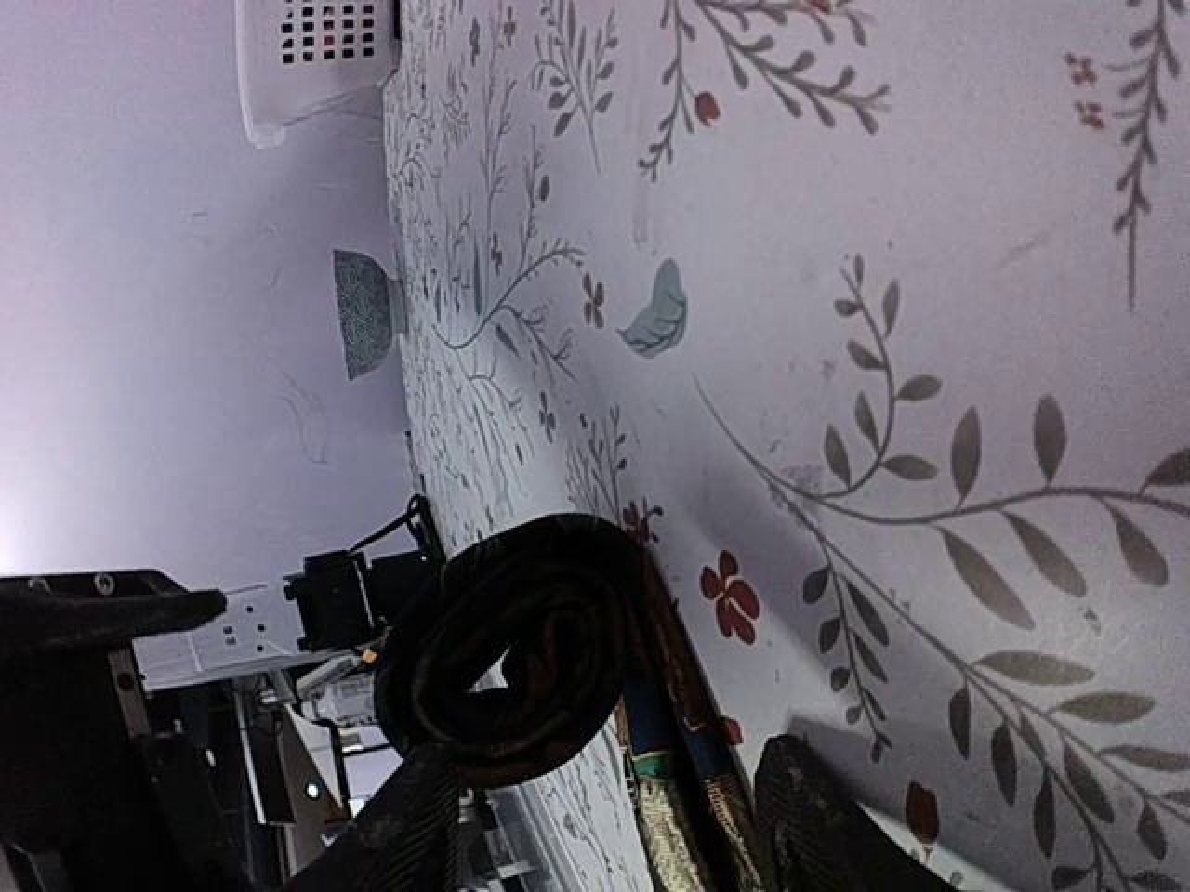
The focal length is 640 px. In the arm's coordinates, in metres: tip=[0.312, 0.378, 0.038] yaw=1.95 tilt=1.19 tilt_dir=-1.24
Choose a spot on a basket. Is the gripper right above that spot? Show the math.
Basket: pixel (307, 54)
Going straight down, the gripper lands at: (746, 714)
Gap right in the picture ≈ -0.377 m
Gap up in the picture ≈ 0.194 m
Picture right, in the arm's axes = (cos(yaw), sin(yaw)) = (cos(1.95), sin(1.95)) = (-0.370, 0.929)
Picture up, in the arm's axes = (-sin(yaw), cos(yaw)) = (-0.929, -0.370)
Move = gap right × picture right + gap up × picture up = -0.377 × (-0.370, 0.929) + 0.194 × (-0.929, -0.370) = (-0.041, -0.422) m
Goal = tip + move = (0.312, 0.378) + (-0.041, -0.422) = (0.271, -0.044) m
Length of the move = √((-0.041)² + (-0.422)²) = 0.424 m
Lined up (within 0.02 m)? 0.424 ≥ 0.02, so no
